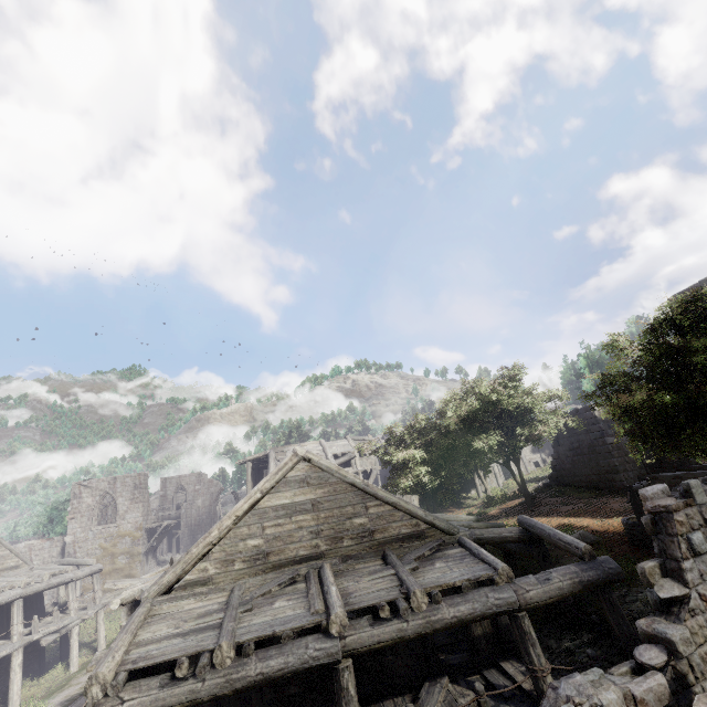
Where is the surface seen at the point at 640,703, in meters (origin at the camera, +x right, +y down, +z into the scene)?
(4.69, 5.72, 5.79)

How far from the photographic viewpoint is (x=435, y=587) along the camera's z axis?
813cm

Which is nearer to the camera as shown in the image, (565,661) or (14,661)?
(565,661)

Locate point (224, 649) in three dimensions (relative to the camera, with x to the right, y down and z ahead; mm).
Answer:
(-2527, 5803, 6941)

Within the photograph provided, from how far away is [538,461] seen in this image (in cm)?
3803

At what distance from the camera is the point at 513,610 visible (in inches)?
316

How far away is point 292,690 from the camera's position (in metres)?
8.36

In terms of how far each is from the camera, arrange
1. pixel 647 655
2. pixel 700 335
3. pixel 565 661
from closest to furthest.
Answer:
pixel 647 655, pixel 565 661, pixel 700 335

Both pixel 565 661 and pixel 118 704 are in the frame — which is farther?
pixel 565 661

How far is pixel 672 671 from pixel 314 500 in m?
8.00

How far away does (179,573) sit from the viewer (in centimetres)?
923

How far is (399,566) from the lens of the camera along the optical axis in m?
9.01

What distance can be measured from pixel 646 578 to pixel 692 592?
67cm

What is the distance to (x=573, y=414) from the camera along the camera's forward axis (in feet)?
77.3

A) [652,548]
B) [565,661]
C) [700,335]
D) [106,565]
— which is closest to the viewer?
[565,661]

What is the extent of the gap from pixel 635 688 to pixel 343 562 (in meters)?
6.33

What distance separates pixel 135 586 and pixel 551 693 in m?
13.8

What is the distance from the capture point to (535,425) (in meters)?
19.7

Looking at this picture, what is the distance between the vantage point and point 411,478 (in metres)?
20.5

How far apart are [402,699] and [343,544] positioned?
3.64m

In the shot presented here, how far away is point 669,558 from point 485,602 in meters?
3.87

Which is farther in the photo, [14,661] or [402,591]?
[14,661]

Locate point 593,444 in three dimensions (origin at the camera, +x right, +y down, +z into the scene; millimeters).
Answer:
(15134, 5740, 22266)
